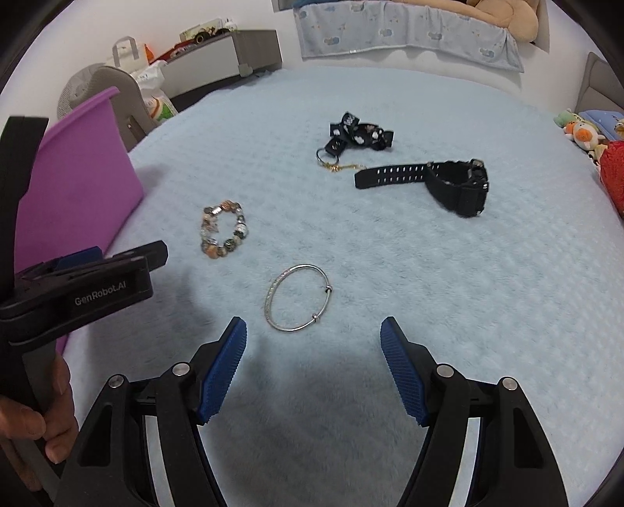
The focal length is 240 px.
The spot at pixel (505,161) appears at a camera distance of 25.2 centimetres.
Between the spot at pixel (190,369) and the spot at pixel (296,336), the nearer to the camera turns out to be the spot at pixel (190,369).
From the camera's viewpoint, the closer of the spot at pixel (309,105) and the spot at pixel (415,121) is the spot at pixel (415,121).
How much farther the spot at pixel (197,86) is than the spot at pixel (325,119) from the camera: 36.9 centimetres.
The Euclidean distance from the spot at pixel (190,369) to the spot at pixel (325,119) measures 41.3 centimetres.
